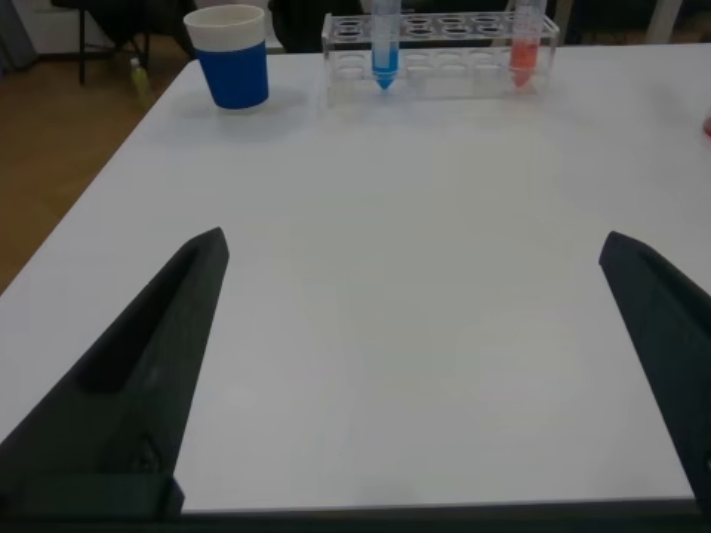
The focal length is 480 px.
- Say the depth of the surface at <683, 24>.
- about 285.5 centimetres
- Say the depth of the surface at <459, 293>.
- about 30.6 centimetres
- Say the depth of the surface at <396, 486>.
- about 22.0 centimetres
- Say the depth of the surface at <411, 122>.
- about 48.3 centimetres
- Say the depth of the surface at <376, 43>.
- about 48.0 centimetres
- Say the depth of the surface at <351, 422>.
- about 24.5 centimetres
